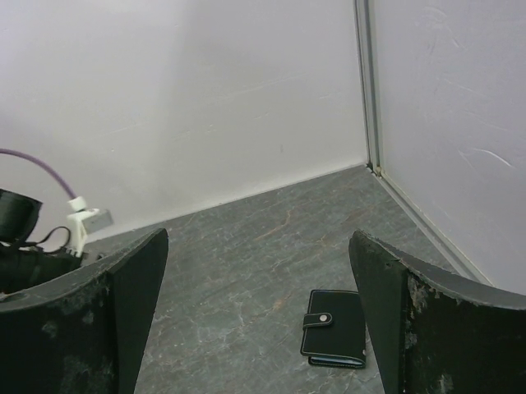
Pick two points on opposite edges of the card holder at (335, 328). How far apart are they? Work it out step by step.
Real size ≈ 10.4 cm
Edge pixels: (332, 290), (332, 366)
Size in pixels = 366 − 290 = 76 px
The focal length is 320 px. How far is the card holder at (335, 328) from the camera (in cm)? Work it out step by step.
Depth = focal length × real size ÷ size in pixels = 320 × 10.4 ÷ 76 = 43.8 cm
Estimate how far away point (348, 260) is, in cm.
53.8
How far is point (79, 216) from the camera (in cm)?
44.1
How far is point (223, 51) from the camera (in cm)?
64.5
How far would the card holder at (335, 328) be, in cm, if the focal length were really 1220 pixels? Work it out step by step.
Depth = focal length × real size ÷ size in pixels = 1220 × 10.4 ÷ 76 = 166.9 cm
